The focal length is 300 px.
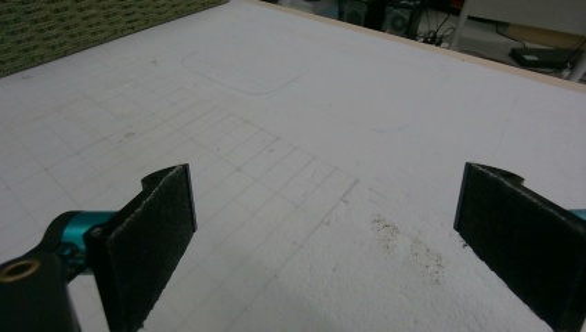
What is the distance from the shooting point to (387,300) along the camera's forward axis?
161mm

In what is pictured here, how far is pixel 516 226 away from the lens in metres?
0.08

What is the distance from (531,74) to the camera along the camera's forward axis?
1.178ft

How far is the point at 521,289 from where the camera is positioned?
0.07 metres

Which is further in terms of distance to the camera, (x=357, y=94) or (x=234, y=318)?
(x=357, y=94)

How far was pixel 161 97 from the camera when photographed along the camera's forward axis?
306mm

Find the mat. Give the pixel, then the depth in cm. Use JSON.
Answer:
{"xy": [69, 29], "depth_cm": 36.7}

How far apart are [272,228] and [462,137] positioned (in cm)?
18.7

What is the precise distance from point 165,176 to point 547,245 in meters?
0.10

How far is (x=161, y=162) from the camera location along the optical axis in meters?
0.24

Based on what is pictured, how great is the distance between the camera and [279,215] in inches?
7.91

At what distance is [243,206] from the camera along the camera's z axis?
0.21 meters

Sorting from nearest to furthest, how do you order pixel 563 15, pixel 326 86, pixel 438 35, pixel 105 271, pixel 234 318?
pixel 105 271 → pixel 234 318 → pixel 326 86 → pixel 563 15 → pixel 438 35

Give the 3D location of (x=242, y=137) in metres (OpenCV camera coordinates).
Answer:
(-0.043, -0.024, 0.260)

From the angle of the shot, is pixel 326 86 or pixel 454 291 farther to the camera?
pixel 326 86

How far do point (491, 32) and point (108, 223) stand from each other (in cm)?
271.4

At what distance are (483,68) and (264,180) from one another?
30.8 cm

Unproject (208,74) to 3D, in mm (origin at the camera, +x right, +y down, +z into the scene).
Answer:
(-97, -105, 344)
